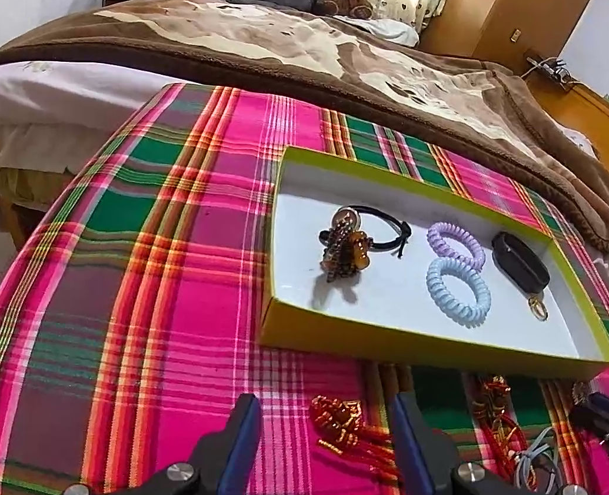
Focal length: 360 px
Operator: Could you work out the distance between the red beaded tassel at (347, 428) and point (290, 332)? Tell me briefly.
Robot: They're about 51 mm apart.
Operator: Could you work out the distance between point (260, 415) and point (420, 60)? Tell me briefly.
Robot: They're about 1855 mm apart.
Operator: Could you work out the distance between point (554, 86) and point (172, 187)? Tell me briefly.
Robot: They're about 2148 mm apart.
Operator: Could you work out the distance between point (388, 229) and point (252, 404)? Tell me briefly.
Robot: They're about 194 mm apart.
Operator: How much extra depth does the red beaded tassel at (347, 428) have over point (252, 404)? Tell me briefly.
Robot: Around 41 mm, I think.
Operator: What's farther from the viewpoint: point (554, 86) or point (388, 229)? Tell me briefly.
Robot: Point (554, 86) lies farther out.
